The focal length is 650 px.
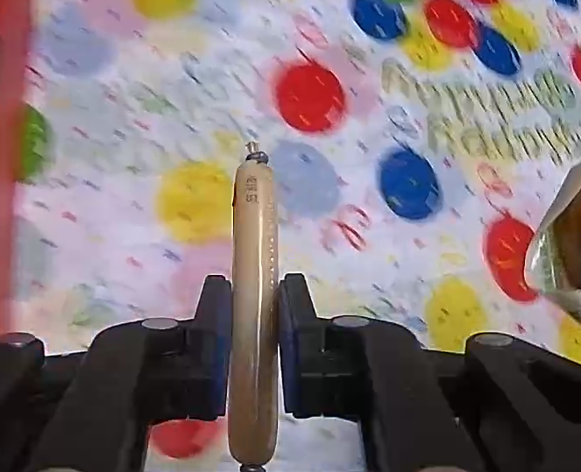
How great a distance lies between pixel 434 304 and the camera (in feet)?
1.080

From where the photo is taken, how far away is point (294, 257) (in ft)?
1.042

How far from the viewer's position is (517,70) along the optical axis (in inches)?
16.75

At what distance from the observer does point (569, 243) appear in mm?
180

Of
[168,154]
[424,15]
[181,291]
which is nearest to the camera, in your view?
[181,291]

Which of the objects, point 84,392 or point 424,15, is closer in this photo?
point 84,392

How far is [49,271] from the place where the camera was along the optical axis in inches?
11.07

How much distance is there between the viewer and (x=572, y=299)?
17.8 cm

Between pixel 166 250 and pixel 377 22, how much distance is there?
0.213 metres

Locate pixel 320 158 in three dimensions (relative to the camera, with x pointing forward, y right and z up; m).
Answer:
(0.348, 0.016, 0.041)

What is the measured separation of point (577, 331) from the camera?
346mm

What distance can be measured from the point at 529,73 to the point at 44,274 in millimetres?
341

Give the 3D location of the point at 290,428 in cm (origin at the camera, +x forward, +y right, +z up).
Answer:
(28.2, 0.1, -8.5)

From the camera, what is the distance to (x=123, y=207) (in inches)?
11.99

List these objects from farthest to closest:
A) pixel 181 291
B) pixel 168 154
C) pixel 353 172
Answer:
pixel 353 172 → pixel 168 154 → pixel 181 291

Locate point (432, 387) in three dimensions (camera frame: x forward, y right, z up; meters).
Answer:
(0.086, 0.019, -0.021)

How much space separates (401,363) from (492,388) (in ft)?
0.045

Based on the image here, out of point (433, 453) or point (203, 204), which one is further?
point (203, 204)

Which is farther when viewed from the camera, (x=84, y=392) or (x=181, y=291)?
(x=181, y=291)

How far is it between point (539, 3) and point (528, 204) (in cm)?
19.5

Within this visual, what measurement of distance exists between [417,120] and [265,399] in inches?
10.92

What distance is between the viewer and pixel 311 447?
0.281 m

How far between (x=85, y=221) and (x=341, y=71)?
0.576 ft
